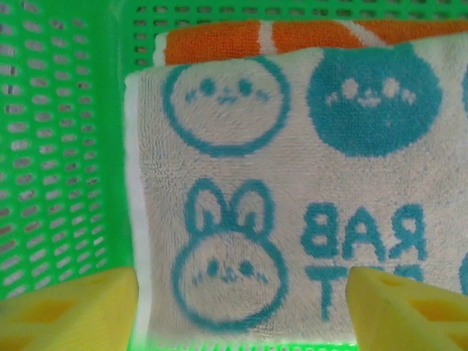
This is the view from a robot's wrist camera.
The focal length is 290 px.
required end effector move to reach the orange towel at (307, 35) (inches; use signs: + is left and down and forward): -1.1, -2.9, +2.9
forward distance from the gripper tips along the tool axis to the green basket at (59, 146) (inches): 2.1
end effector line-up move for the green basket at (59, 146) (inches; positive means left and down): +3.2, -1.1
